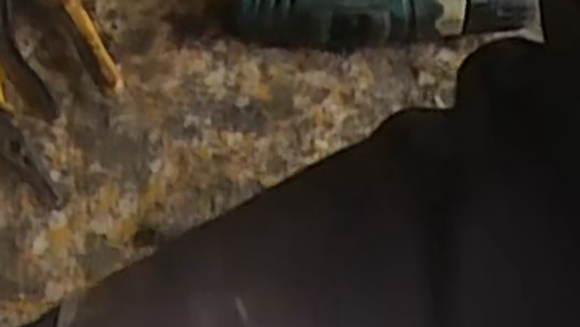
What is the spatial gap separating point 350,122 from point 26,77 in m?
0.202

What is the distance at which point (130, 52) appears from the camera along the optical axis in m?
0.592

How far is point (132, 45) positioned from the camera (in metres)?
0.597

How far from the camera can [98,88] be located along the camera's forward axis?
56.7cm

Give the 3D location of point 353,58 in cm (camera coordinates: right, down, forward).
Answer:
(4.1, -6.8, 60.2)

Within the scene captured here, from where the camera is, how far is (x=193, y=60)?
59.0 centimetres

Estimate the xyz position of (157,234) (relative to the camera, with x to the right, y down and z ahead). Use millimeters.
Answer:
(-73, 39, 518)

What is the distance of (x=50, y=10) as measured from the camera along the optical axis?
1.942 feet

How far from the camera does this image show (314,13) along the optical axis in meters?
0.569

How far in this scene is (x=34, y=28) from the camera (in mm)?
596

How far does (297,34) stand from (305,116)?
0.177ft

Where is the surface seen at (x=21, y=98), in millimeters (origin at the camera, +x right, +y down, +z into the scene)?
(-165, -40, 566)

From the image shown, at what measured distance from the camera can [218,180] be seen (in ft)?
1.790

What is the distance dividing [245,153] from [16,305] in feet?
0.510

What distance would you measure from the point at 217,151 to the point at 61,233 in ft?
0.336

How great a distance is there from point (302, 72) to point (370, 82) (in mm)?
44

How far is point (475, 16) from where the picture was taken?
0.586 metres
